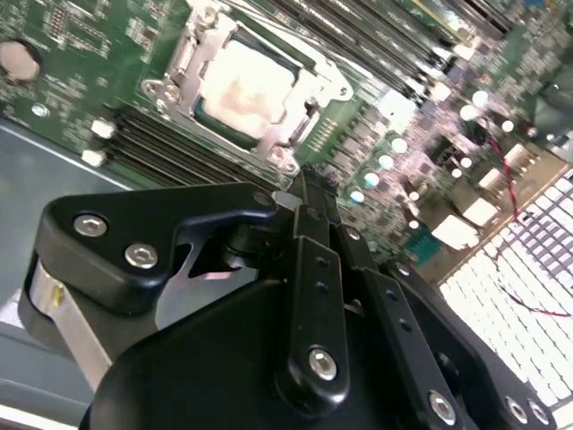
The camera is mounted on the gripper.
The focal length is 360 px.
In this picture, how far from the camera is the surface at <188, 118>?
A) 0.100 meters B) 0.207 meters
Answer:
B
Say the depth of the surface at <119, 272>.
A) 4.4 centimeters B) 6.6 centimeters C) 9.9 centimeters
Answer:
B
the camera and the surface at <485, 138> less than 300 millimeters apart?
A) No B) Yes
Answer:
B
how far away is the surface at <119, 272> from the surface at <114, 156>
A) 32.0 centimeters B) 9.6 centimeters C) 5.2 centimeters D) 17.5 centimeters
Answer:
D
